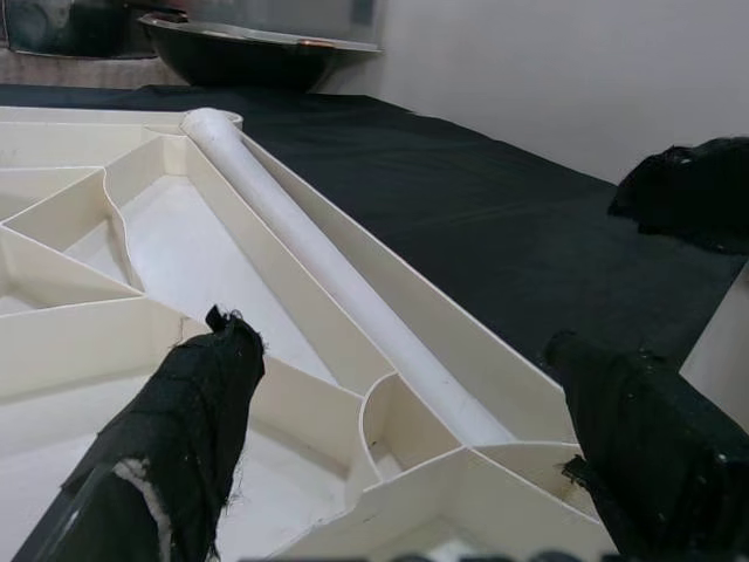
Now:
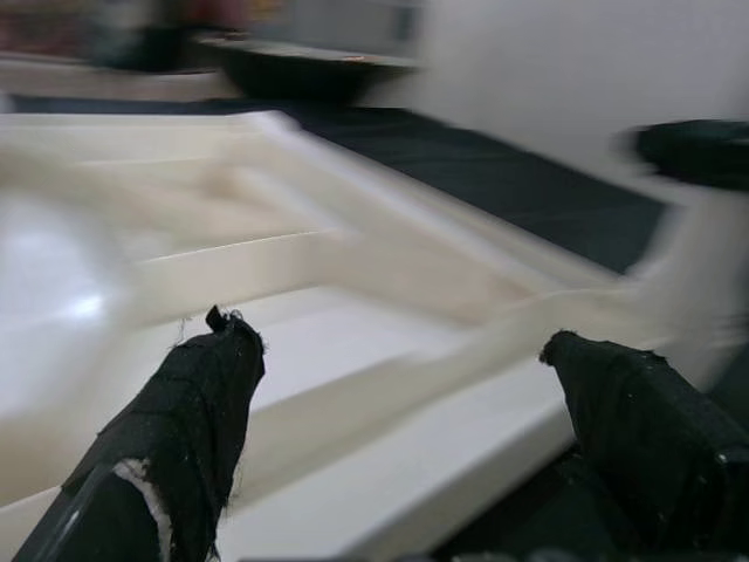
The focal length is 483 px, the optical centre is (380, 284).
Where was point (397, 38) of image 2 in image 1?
[358, 21]
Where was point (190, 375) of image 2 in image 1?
on the gripper
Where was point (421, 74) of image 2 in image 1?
[385, 59]
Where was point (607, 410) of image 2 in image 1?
on the gripper
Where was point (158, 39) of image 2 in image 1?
[89, 19]
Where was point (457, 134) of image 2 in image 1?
[421, 122]
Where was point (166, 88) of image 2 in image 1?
[102, 75]
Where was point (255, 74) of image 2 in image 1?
[200, 59]
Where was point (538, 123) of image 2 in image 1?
[506, 110]
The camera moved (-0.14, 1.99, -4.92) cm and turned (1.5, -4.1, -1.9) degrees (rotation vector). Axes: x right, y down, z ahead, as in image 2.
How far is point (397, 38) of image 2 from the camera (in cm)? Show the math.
In image 1: (358, 21)
Lens distortion: small
Without the rotation = (358, 21) rotated by (-1.5, 4.1, 1.9) degrees = (401, 37)
Parallax in x = 401 − 397 = 4 px, too small to triangulate
Estimated depth ≈ 88.3 cm
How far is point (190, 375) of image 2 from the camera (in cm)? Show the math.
In image 1: it moves with the camera, so can't triangulate
Estimated depth ≈ 7.4 cm
